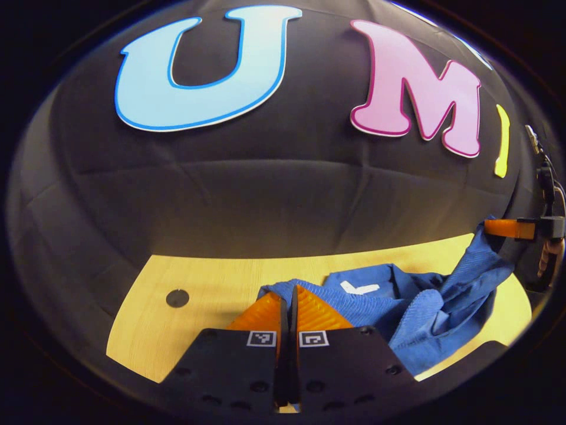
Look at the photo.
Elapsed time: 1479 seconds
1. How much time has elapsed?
1479 seconds
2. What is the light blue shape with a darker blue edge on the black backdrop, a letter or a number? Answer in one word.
Letter
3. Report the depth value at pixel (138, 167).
26.8 cm
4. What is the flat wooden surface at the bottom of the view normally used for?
It is used for putting things on and working at.
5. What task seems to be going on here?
Handling or folding blue fabric
